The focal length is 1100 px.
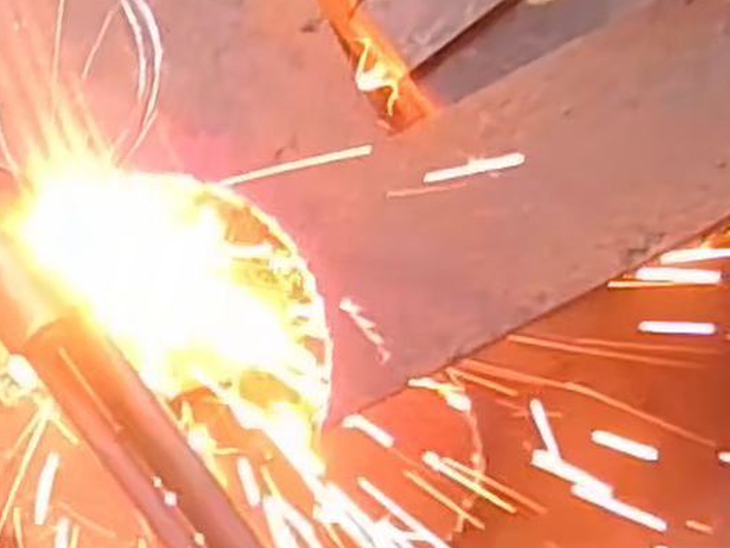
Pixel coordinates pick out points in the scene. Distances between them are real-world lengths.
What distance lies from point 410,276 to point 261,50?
0.088 m

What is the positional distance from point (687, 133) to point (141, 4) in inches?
7.04

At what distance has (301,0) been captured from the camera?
14.22 inches

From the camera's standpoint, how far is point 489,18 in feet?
1.231

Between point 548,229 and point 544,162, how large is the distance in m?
0.021

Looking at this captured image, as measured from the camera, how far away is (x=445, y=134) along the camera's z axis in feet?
1.186

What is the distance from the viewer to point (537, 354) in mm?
432

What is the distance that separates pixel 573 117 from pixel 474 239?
4.9 cm

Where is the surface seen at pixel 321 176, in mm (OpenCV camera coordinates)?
(-15, -32, 359)

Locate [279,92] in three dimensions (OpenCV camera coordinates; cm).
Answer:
(-2.9, -6.0, 35.9)

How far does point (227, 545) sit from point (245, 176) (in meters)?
0.132

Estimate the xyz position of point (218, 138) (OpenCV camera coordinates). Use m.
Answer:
(-0.049, -0.045, 0.358)

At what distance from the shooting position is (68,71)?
1.163 feet

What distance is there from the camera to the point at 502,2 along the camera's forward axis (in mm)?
375

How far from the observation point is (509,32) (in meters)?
0.376

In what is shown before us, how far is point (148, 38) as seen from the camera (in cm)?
35.8

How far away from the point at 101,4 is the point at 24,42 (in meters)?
0.029

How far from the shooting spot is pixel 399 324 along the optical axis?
1.181ft
